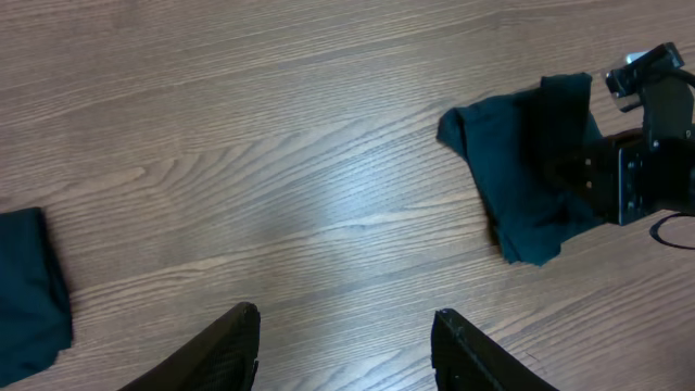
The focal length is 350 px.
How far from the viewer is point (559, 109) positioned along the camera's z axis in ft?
1.42

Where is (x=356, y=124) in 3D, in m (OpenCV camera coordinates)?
(0.010, -0.089, 0.439)

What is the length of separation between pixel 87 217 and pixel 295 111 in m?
0.27

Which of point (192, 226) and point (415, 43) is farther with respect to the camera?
point (415, 43)

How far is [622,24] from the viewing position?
48.5cm

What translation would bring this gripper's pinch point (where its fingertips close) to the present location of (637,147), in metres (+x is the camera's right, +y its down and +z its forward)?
(0.227, -0.072, 0.178)

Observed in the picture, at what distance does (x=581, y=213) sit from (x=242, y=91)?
45.2 centimetres

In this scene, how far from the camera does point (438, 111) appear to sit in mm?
450

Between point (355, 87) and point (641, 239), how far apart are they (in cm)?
42.4

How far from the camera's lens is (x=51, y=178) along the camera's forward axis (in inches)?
15.84

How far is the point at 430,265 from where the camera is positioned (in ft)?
1.42

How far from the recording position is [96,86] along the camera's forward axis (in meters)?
0.42

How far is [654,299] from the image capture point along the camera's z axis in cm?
45.4

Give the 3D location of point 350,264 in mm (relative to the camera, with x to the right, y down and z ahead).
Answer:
(2, 82, 423)

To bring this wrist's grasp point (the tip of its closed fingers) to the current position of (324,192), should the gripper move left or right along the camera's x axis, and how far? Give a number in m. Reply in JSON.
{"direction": "left", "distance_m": 0.029}

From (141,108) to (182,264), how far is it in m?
0.19

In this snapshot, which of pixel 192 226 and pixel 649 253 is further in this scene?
pixel 649 253

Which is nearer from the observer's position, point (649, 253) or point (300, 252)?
point (300, 252)

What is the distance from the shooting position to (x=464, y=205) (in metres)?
0.44

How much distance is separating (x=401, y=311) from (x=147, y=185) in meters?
0.34

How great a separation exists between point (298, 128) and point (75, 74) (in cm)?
27.1

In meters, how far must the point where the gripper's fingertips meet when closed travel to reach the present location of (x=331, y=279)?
0.33

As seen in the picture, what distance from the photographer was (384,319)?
42.1 cm

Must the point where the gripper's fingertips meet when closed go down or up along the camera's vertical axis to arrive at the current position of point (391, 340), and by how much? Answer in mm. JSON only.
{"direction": "down", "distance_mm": 138}

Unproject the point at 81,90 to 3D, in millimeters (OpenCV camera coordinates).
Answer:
(-316, -125, 414)
